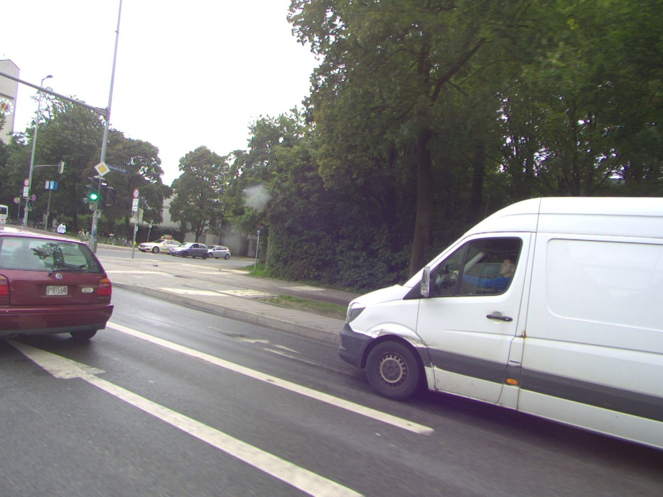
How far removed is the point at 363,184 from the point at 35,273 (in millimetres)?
13358

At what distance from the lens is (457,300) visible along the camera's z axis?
473 cm

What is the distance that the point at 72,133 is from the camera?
152 feet

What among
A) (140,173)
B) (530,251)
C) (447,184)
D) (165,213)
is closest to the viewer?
(530,251)

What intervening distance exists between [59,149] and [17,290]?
54178 millimetres

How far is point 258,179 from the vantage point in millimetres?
28777

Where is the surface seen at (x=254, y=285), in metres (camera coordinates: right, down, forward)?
(-3.10, 1.44, 16.14)

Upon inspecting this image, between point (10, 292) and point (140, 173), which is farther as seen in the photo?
point (140, 173)

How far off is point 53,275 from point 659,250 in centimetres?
618

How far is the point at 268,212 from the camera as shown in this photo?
19.3 meters

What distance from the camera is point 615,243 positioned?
416 centimetres

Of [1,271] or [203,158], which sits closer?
[1,271]

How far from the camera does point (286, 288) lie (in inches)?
644

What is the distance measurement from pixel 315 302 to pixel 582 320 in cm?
1003

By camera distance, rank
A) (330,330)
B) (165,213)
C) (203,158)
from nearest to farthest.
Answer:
1. (330,330)
2. (203,158)
3. (165,213)

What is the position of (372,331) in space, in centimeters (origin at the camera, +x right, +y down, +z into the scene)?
(52, 102, 518)

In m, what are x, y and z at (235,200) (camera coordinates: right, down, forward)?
(-6.69, -3.16, 28.11)

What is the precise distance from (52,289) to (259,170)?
75.4 feet

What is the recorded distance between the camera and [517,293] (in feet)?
14.9

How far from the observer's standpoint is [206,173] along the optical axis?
162ft

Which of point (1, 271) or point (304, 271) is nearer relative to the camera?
point (1, 271)

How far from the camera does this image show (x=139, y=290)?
11.1m

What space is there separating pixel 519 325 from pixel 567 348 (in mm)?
474
